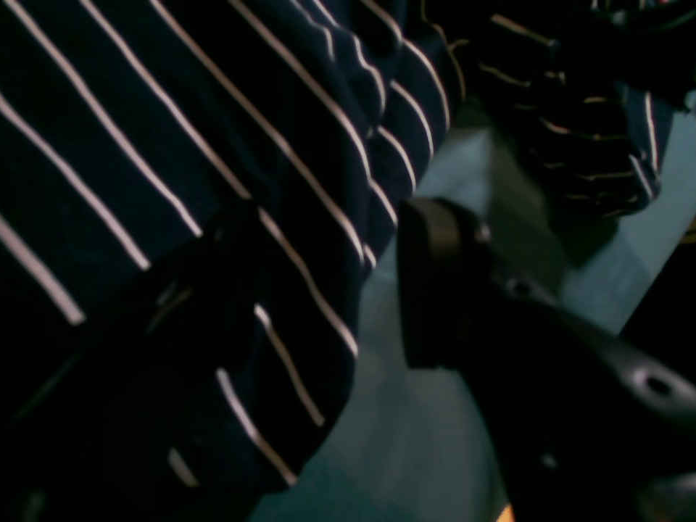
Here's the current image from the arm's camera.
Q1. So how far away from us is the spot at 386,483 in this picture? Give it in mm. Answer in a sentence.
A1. Measured from the camera, the spot at 386,483 is 187 millimetres away.

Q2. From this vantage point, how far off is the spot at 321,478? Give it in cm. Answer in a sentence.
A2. Measured from the camera, the spot at 321,478 is 17.3 centimetres away.

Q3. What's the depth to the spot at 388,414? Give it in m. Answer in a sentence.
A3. The spot at 388,414 lies at roughly 0.196 metres from the camera.

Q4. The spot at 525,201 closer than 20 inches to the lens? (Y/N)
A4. Y

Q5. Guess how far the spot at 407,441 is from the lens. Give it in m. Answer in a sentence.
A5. The distance between the lens and the spot at 407,441 is 0.198 metres.

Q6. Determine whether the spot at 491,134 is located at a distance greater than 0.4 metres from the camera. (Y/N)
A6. N

